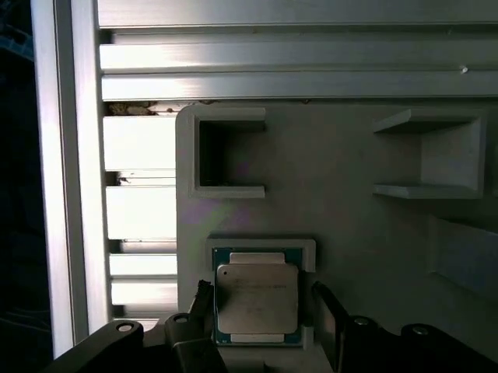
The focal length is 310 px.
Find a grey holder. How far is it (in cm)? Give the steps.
Pixel: (452, 134)
Opposite edges: (429, 109), (429, 198)
Apparent span = 198 − 109 = 89 px
Real span ≈ 3.8 cm
Distance from the camera = focal length × real span ÷ apparent span = 310 × 3.8 ÷ 89 = 13.2 cm
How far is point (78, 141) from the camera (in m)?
0.176
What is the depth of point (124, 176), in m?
0.182
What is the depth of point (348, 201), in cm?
17.0
